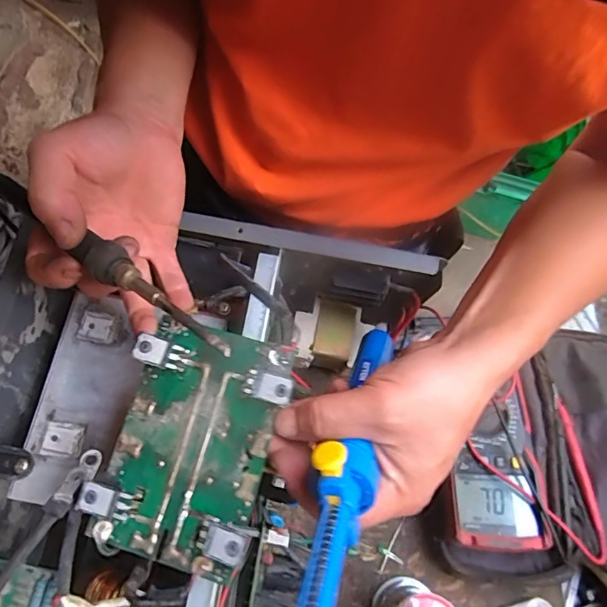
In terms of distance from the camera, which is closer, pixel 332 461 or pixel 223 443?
pixel 332 461

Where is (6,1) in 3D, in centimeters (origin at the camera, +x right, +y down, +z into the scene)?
(-96.3, -97.6, 149.1)

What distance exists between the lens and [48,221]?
0.798ft

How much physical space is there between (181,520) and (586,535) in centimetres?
38.7

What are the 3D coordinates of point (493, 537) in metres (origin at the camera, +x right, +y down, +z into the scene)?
(0.167, 0.206, 0.452)

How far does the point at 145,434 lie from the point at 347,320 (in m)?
0.232

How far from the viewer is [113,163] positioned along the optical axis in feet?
0.908

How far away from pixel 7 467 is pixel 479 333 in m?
0.322

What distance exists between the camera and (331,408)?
263 mm

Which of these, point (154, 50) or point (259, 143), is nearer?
point (154, 50)

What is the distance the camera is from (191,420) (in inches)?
11.04

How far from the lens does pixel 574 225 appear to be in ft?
1.116

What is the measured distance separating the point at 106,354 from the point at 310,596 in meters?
0.232

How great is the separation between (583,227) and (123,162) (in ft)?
0.999

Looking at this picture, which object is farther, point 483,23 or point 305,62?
point 305,62

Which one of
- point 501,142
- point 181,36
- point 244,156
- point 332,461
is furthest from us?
point 244,156

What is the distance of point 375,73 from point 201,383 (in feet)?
0.703

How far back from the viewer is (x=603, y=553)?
45.7cm

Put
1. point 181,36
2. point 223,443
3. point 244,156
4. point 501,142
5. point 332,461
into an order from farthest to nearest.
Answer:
point 244,156 → point 181,36 → point 501,142 → point 223,443 → point 332,461

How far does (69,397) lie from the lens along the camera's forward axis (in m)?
0.348

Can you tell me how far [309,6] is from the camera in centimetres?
27.2

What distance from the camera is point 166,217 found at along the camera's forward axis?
0.317 metres

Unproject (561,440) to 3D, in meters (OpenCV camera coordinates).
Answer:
(0.254, 0.135, 0.503)
